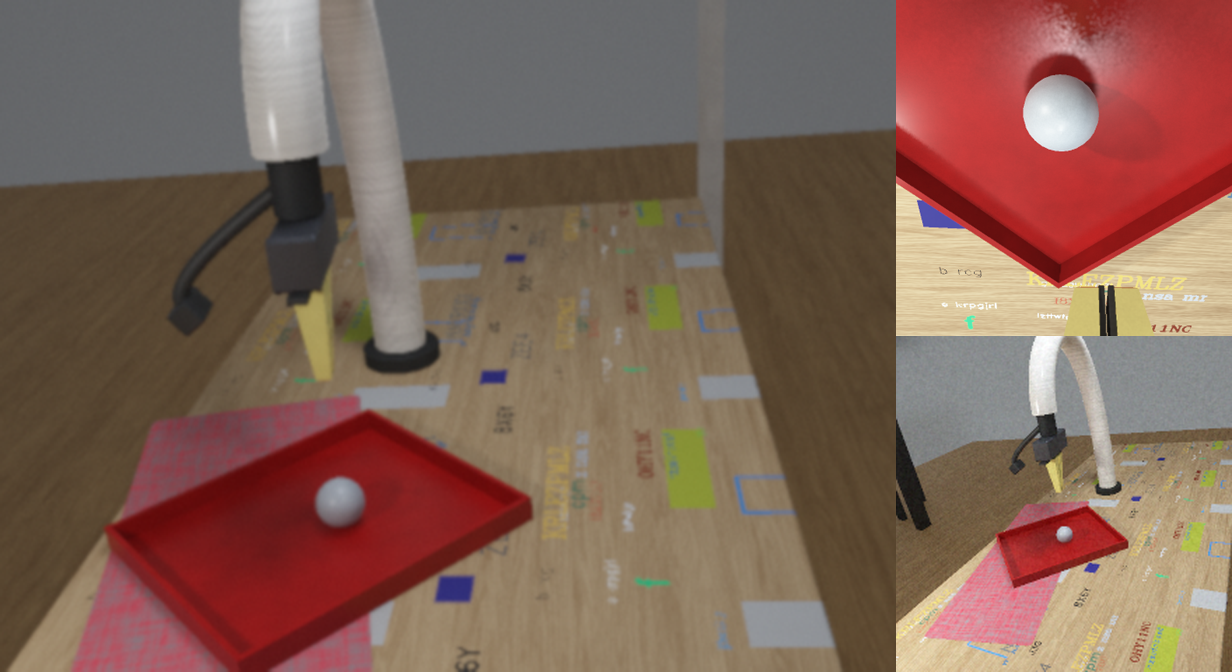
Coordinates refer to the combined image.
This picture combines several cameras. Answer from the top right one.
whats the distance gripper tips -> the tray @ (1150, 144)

Around 0.148 m, I'd say.

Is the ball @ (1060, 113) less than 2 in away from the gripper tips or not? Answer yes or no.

No

